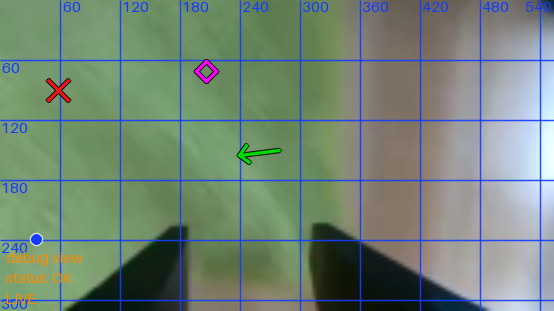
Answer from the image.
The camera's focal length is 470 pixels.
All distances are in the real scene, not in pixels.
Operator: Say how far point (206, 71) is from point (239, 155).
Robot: Best guess: 3.2 centimetres.
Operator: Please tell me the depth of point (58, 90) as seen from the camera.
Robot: Point (58, 90) sits about 14.0 centimetres away.
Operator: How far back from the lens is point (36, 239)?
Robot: Point (36, 239) sits about 14.9 centimetres away.
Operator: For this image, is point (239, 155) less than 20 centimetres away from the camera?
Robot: Yes
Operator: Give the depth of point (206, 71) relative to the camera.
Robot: I'd estimate 15.5 centimetres.
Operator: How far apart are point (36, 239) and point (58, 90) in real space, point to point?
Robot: Approximately 5.2 centimetres.
